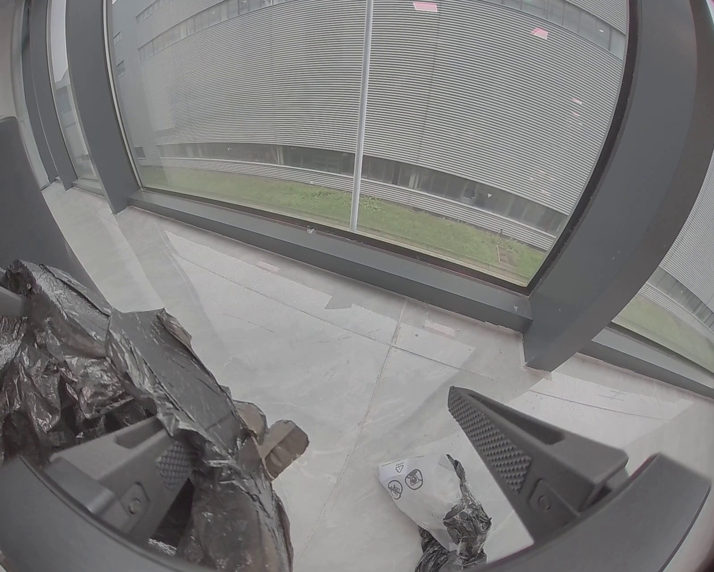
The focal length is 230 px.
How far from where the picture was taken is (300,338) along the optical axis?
0.385 metres

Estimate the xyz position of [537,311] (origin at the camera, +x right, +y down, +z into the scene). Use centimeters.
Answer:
(35.3, 5.3, 39.1)

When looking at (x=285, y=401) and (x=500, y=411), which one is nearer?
(x=500, y=411)

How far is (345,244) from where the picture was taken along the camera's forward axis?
50.1cm

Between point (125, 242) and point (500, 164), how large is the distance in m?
0.970

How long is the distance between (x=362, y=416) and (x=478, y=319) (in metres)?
0.300

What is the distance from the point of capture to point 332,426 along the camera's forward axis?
0.297m

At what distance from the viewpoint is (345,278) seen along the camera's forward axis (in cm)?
49.7

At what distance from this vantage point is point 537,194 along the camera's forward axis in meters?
0.323

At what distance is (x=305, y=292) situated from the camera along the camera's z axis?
45.6 cm

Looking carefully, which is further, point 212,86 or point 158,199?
point 158,199

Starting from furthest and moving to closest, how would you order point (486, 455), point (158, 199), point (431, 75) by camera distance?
point (158, 199), point (431, 75), point (486, 455)

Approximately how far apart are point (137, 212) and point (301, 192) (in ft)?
2.355

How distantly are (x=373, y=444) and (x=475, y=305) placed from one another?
1.015 feet

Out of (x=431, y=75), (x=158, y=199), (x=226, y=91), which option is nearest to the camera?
(x=431, y=75)

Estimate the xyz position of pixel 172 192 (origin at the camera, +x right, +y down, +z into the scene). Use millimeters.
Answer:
(-641, -325, 621)

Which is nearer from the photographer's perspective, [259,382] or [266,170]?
[259,382]

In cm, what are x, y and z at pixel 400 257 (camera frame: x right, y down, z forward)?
(9.3, -5.9, 48.6)

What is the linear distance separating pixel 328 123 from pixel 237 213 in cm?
34.9

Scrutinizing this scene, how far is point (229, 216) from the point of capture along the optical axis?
546 mm

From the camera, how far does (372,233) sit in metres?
0.498

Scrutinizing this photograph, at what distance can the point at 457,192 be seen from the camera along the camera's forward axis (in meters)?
0.380

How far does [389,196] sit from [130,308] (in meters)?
0.601
